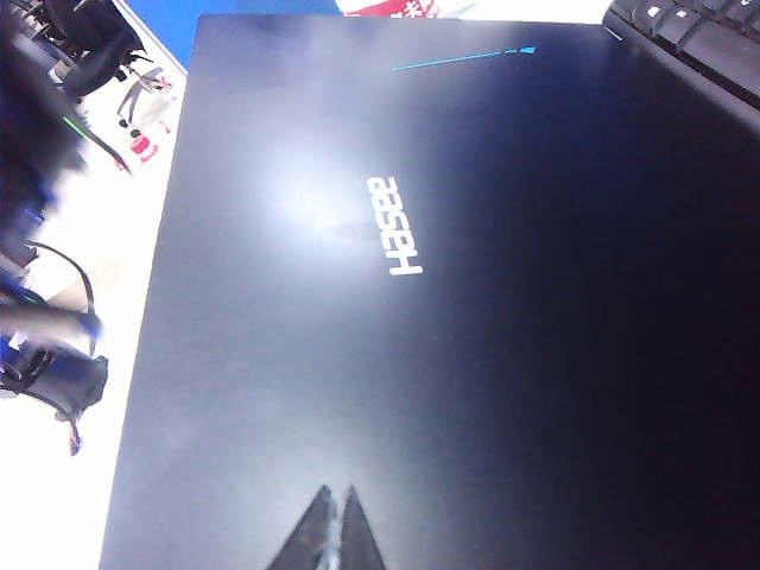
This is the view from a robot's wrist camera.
1. From the wrist camera view, is the separate keyboard at column 710, row 35 on the gripper's left side? Yes or no?
No
2. Robot self-check: advance 6 inches in gripper direction; still short of the separate keyboard at column 710, row 35? Yes or no?
Yes
3. Please report the up or down distance, in the wrist camera image, between the gripper's pointing line and the separate keyboard at column 710, row 35. I need it in inches. Answer in a sentence.
In the gripper frame, the vertical correction needed to align with the separate keyboard at column 710, row 35 is 1.8 inches up.
